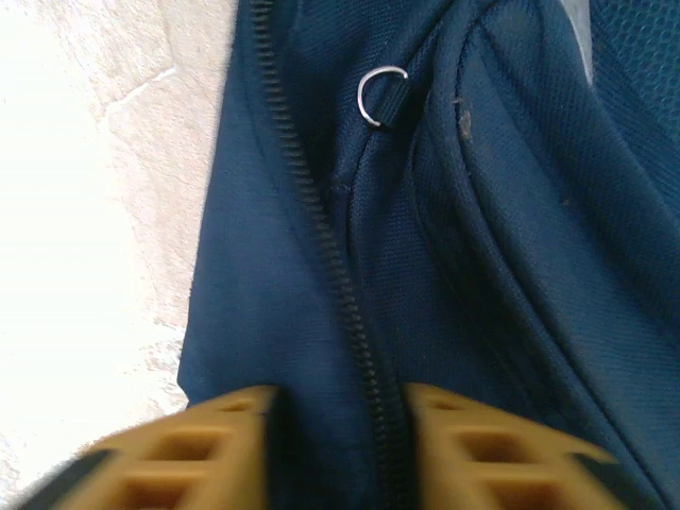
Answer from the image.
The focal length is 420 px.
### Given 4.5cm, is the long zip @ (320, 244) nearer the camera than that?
No.

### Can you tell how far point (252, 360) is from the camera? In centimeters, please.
9.7cm.

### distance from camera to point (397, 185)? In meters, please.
0.131m.

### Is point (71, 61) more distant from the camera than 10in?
No.

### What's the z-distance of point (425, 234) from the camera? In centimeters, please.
13.2cm.

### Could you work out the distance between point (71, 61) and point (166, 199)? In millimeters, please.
45mm.

